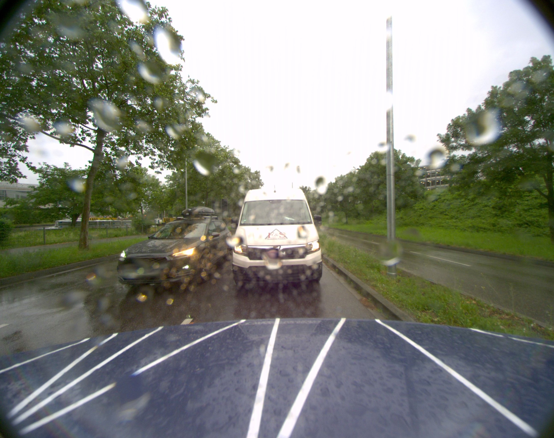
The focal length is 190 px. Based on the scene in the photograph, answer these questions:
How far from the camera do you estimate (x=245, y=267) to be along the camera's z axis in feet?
12.4

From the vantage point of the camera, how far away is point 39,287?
6356 mm

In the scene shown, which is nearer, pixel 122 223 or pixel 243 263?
pixel 243 263

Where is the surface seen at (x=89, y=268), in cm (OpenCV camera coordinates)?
(-739, 185, 764)

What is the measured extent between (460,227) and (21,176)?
29565 millimetres

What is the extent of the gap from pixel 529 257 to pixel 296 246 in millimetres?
10541

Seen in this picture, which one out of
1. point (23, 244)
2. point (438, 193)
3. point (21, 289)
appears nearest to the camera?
point (21, 289)

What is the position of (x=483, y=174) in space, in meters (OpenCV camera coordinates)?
(9.84, -2.22, 9.34)

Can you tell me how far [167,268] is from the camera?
402cm

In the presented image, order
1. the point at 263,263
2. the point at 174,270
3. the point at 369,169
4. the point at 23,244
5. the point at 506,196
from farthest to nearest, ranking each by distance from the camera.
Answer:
the point at 369,169 → the point at 23,244 → the point at 506,196 → the point at 174,270 → the point at 263,263

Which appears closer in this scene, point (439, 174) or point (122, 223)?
point (439, 174)

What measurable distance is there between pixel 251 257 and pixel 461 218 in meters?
25.5

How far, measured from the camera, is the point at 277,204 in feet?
17.1

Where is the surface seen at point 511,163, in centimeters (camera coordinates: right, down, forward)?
(1030, -253, 858)

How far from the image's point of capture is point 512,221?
15113 millimetres

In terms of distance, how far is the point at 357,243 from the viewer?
1337 centimetres

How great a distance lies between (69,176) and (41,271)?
24.2 metres

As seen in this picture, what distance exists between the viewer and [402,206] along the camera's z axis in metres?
21.3

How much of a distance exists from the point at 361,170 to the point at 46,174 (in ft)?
124

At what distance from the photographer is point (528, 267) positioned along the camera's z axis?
7.36 metres

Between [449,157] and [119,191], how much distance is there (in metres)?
22.3

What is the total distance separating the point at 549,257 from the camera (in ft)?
24.1

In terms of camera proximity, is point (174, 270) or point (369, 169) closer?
point (174, 270)
